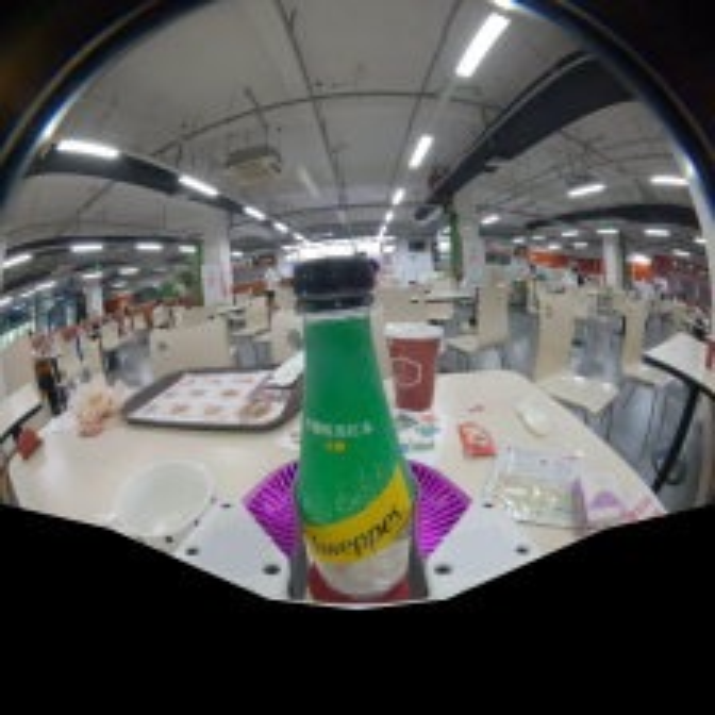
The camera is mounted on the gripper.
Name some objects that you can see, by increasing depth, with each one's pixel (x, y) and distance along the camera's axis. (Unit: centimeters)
clear plastic packet: [531, 483], 23.2 cm
red sauce packet: [477, 442], 32.5 cm
red paper cup: [413, 346], 39.5 cm
beige chair: [282, 323], 79.0 cm
beige chair: [202, 346], 80.4 cm
beige chair: [378, 323], 84.5 cm
beige chair: [556, 327], 111.2 cm
beige chair: [400, 304], 173.5 cm
beige chair: [493, 333], 175.9 cm
beige chair: [193, 317], 187.5 cm
beige chair: [256, 314], 328.1 cm

